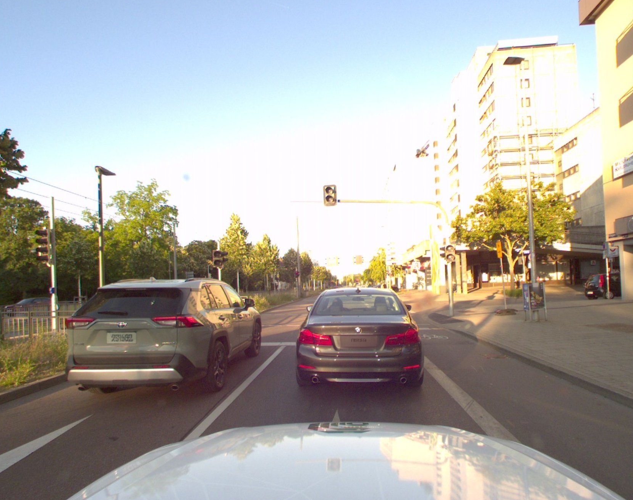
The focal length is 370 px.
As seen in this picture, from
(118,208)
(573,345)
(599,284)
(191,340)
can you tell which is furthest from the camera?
(118,208)

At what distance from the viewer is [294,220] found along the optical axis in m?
46.2

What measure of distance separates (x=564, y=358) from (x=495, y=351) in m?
1.67

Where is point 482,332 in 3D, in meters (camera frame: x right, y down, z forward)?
(4.59, 2.26, 9.88)

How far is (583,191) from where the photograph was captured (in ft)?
154

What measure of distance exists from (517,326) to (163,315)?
999cm

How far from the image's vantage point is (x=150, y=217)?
65.4 meters

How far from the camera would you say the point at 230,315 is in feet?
20.3

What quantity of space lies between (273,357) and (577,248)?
37.9 m

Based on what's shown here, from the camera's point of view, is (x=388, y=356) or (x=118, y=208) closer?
(x=388, y=356)

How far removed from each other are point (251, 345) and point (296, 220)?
38363mm

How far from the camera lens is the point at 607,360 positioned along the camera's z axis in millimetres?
5849

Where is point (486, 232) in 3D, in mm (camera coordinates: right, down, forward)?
(14808, -1427, 31746)

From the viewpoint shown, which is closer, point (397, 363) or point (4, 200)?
point (397, 363)

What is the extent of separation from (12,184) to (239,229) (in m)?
19.3

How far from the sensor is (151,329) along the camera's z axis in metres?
4.57

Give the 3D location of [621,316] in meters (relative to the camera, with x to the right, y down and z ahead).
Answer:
(9.52, 2.05, 10.99)

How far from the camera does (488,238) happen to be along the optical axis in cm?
3553

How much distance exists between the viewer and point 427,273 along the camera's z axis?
54242 millimetres

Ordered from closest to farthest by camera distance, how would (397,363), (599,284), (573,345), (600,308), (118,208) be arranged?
(397,363)
(573,345)
(600,308)
(599,284)
(118,208)

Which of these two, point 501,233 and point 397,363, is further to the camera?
point 501,233

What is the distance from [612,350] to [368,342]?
17.1 feet

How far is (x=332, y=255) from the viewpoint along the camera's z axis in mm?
75707
